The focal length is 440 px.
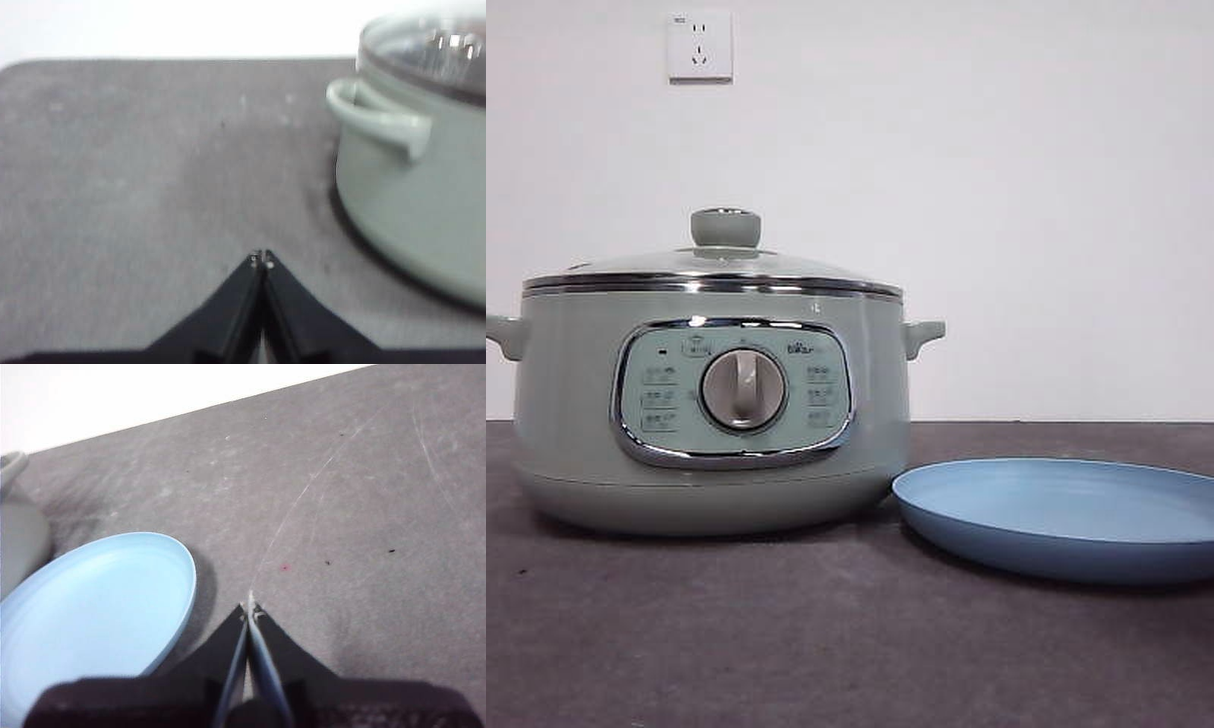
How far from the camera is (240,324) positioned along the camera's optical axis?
0.089m

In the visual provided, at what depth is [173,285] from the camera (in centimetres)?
30.3

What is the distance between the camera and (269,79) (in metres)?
0.675

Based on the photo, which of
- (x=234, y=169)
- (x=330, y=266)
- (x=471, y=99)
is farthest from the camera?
(x=234, y=169)

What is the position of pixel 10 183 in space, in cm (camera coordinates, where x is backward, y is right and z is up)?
(-41.8, -21.4, -0.1)

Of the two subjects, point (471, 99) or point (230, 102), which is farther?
point (230, 102)

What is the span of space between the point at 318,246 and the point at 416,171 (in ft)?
0.355

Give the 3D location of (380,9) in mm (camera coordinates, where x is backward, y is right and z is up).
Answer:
(-758, 238, 301)

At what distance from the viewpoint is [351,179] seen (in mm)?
313

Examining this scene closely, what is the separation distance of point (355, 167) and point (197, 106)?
1.067 ft

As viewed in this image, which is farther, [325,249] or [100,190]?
[100,190]

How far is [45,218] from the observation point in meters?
0.370

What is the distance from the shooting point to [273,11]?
75.1 cm

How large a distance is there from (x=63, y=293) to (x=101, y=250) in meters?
0.045

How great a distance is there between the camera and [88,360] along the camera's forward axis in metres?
0.057

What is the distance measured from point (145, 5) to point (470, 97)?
24.93 inches

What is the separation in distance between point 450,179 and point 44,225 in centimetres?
29.9

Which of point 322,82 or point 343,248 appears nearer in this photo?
point 343,248

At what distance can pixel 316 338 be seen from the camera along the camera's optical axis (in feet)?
0.268

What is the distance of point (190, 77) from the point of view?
0.690 metres

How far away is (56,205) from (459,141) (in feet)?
1.042

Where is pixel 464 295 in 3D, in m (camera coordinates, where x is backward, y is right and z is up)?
(-0.265, 0.134, -0.069)

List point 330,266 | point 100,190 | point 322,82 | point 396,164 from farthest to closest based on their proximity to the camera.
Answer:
1. point 322,82
2. point 100,190
3. point 330,266
4. point 396,164
